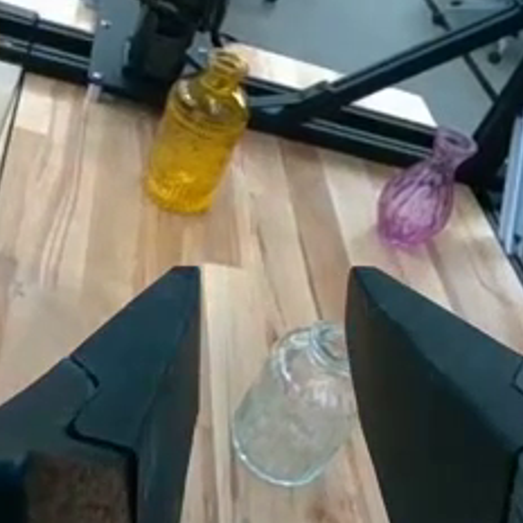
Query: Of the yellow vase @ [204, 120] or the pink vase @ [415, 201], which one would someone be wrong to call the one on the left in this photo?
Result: The pink vase.
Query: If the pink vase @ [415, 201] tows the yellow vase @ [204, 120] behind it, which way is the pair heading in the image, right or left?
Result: Right.
